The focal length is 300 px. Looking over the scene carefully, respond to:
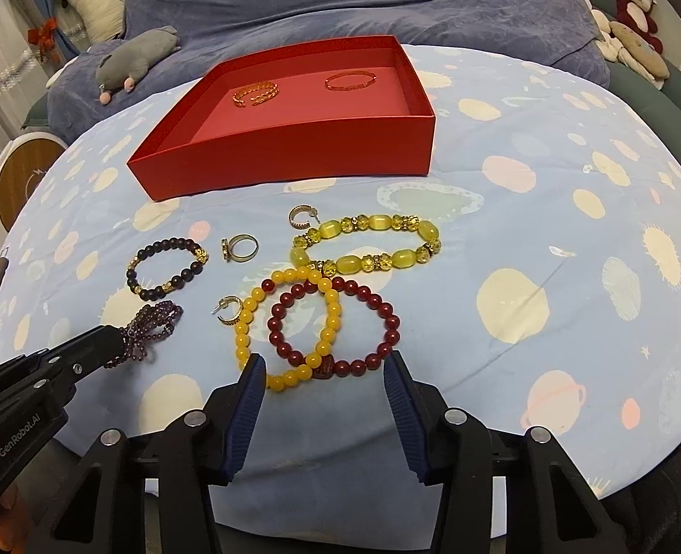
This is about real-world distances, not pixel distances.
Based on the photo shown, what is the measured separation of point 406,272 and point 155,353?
16.0 centimetres

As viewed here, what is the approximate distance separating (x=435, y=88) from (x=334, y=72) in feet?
0.442

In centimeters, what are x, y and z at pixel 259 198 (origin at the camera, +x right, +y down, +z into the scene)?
(-5.9, -5.8, 21.0)

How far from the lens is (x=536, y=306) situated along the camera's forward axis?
0.467 feet

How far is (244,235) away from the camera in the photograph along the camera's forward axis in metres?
0.191

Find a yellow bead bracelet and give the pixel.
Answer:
(242, 328)

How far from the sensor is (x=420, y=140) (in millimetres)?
175

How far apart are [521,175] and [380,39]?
0.251 metres

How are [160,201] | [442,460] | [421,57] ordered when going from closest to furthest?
[442,460] < [160,201] < [421,57]

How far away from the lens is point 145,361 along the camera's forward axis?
153 millimetres

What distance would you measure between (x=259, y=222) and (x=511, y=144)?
0.738 feet

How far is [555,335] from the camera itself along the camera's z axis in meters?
0.132

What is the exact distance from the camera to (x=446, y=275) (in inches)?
6.32

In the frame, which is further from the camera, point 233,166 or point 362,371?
point 233,166

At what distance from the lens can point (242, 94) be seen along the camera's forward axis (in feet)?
1.065

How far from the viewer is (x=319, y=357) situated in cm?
14.0

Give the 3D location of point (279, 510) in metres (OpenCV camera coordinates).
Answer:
(-0.027, 0.109, 0.106)

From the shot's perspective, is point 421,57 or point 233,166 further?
point 421,57
